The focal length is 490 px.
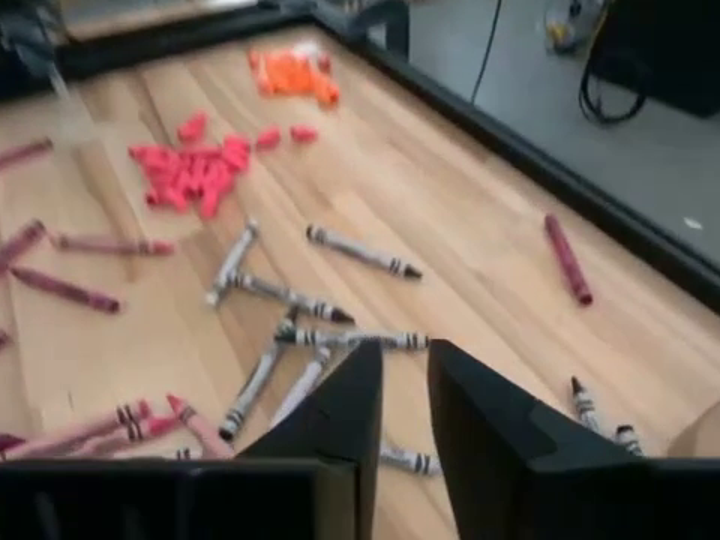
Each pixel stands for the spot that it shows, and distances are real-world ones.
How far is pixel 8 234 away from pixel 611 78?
2.37 m

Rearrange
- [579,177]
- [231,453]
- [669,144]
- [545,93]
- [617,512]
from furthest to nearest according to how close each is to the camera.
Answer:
[545,93], [669,144], [579,177], [231,453], [617,512]

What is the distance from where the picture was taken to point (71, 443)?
24.8 centimetres

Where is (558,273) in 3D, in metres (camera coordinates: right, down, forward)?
(0.138, 0.003, 0.335)

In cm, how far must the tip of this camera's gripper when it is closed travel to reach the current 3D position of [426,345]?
18.5

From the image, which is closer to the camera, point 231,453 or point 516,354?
point 231,453

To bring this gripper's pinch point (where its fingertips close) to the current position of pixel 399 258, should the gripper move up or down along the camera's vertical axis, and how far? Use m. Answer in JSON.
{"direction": "up", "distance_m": 0.027}

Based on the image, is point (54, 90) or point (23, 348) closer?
point (23, 348)

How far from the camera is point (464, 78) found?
7.741 ft

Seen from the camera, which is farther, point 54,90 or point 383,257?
point 54,90

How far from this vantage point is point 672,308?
12.25 inches

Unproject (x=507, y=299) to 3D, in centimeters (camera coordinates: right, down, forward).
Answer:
(9.7, 1.9, 31.9)

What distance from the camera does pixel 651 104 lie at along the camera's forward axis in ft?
7.04

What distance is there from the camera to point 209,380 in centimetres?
27.9

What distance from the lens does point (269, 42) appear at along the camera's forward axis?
0.60m

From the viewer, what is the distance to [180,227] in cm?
37.1

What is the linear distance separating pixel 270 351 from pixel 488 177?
9.39 inches

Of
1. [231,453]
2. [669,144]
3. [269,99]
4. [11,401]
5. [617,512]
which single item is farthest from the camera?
[669,144]

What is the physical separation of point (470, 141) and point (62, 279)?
350 millimetres

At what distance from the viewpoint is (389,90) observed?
20.29 inches

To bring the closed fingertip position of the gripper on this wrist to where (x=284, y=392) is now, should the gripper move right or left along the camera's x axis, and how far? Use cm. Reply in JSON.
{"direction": "left", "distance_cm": 5.4}

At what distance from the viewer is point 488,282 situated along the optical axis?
32.9 centimetres

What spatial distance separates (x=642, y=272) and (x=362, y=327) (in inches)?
7.88

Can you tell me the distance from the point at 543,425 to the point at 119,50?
2.106 feet

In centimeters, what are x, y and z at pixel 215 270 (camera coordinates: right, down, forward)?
(-10.1, 0.1, 33.9)

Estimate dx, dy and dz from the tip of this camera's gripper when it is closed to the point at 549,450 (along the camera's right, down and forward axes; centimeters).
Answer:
(1.2, 0.3, -5.0)

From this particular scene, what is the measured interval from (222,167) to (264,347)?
0.598 feet
